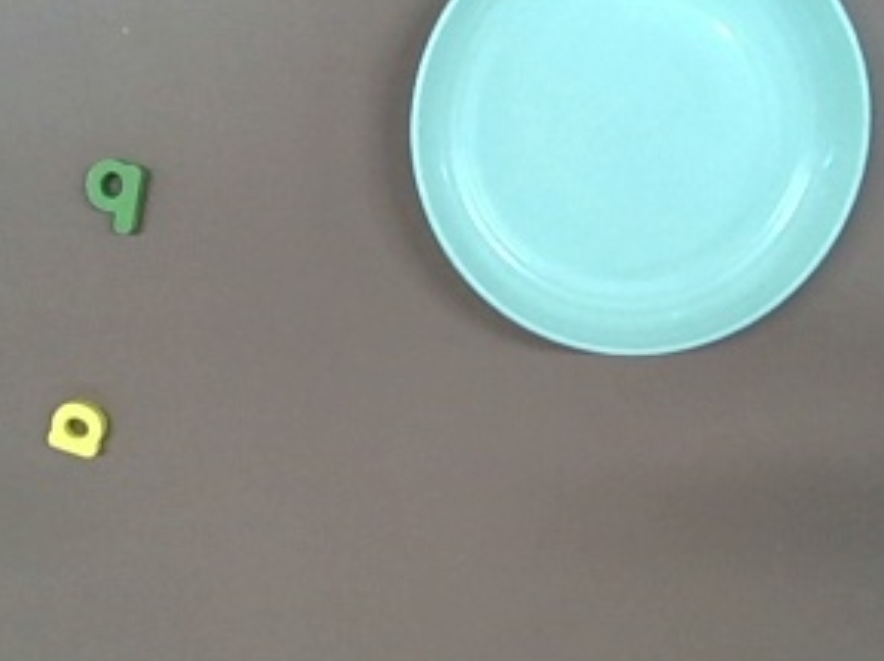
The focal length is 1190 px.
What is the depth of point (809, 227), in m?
0.525
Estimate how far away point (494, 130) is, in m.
0.532
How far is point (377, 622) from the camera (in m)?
0.590
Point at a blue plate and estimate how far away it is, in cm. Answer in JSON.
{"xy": [643, 90], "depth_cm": 52.8}
